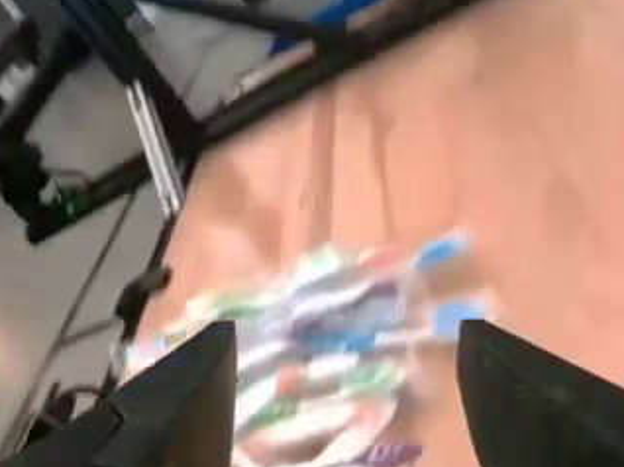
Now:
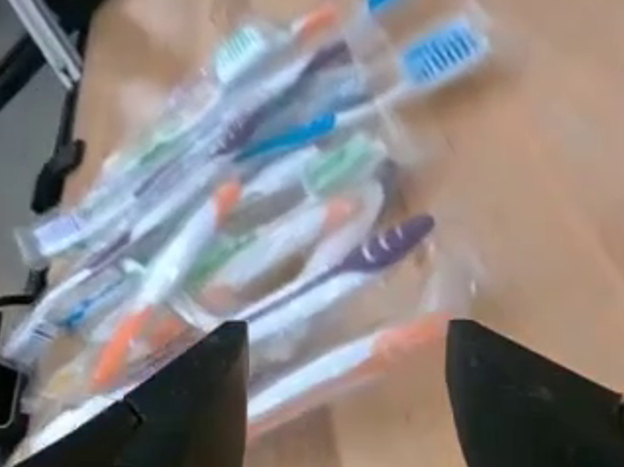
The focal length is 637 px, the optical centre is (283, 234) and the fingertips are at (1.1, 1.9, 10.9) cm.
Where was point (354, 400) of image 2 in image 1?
out of view
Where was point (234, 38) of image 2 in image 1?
[315, 250]
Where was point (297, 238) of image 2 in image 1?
[327, 423]
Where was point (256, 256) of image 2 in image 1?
[294, 426]
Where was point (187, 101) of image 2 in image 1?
[270, 280]
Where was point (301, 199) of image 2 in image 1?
[337, 392]
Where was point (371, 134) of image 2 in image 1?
[398, 360]
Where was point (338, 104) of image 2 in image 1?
[380, 327]
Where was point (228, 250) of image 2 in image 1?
[274, 413]
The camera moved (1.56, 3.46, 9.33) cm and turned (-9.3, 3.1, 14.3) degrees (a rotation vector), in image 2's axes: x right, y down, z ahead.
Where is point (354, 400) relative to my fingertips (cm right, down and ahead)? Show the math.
Same point in image 1: out of view, so can't triangulate
Estimated depth ≈ 19.5 cm
Right of the camera = (x - centre x) × depth / focal length = (354 - 283) × 19.5 / 637 = 2.2 cm
Down from the camera = (y - centre y) × depth / focal length = (400 - 234) × 19.5 / 637 = 5.1 cm
Offset = (right, down, depth) - fingertips = (2.2, 5.1, 19.5) - (1.1, 1.9, 10.9) = (1.1, 3.2, 8.6) cm
Is that point where the fingertips would close? no
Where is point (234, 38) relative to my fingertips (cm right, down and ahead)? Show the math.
Same point in image 1: (315, 250)
Lens distortion: small
Corrected for the turn = (315, 250) rotated by (9.3, -3.1, -14.3) degrees = (271, 143)
Parallax in y = 143 - 38 = 105 px
Pixels from centre = 143 - 234 = -91 px
Depth = (focal length × move down - pixels from centre × move ahead) / parallax = (637 × 3.46 - (-91) × 9.33) / 105 = (2204.02 - (-849.03)) / 105 = 3053.05 / 105 = 29.1 cm
Right of the camera = (x - centre x) × depth / focal length = (234 - 283) × 29.1 / 637 = -2.2 cm
Down from the camera = (y - centre y) × depth / focal length = (38 - 234) × 29.1 / 637 = -9.0 cm
Offset = (right, down, depth) - fingertips = (-2.2, -9.0, 29.1) - (1.1, 1.9, 10.9) = (-3.3, -10.9, 18.2) cm
Is that point where the fingertips would close? no
